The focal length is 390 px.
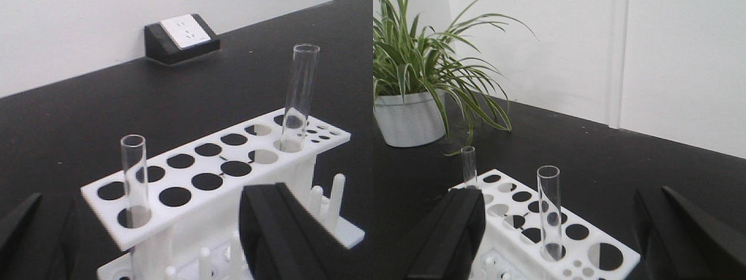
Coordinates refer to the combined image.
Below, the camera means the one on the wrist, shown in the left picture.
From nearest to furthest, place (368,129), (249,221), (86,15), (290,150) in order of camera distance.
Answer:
(249,221) → (290,150) → (368,129) → (86,15)

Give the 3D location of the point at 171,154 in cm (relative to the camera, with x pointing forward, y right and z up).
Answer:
(32.0, -1.2, -1.2)

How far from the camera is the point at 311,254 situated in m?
0.09

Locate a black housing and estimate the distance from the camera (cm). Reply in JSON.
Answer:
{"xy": [173, 53], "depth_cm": 77.8}

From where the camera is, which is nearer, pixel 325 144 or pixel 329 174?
pixel 325 144

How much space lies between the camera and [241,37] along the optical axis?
92.7 centimetres

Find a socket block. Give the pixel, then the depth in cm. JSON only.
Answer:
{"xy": [181, 35], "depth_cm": 80.7}

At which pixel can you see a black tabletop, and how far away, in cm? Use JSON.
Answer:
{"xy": [33, 141], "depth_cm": 53.6}

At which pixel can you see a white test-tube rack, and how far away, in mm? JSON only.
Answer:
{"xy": [189, 217], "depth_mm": 267}

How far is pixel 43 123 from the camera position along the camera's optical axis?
58.3 centimetres

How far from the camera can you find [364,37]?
34.97 inches

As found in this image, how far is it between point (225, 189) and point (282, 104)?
14.55 inches

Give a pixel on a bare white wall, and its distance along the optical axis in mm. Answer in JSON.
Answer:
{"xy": [33, 9], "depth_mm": 647}

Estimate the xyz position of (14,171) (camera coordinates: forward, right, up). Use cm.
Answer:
(47.2, -21.4, -4.0)

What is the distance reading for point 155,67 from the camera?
30.70 inches

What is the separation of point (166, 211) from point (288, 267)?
7.27 inches

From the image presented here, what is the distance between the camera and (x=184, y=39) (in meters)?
0.81

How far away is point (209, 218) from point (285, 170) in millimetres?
73

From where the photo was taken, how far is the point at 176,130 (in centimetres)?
55.1

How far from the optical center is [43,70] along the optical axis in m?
0.70

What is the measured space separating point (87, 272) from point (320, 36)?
2.555ft
